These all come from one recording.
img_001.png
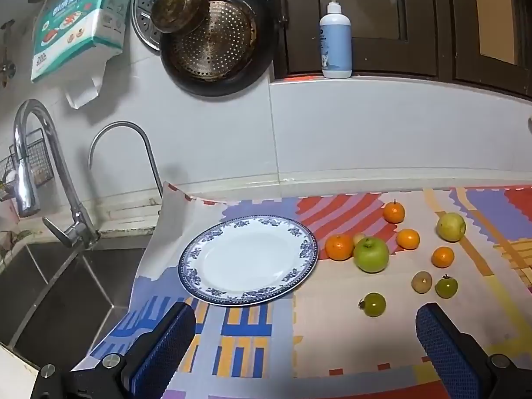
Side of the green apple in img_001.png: right.
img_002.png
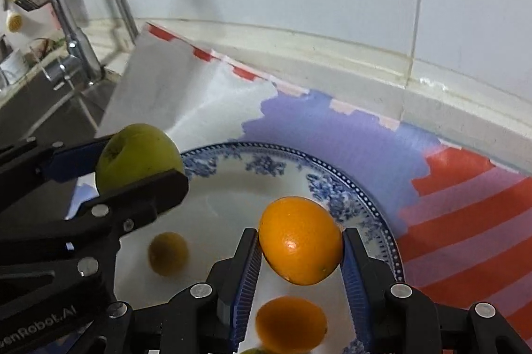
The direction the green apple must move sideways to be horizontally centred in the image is right.
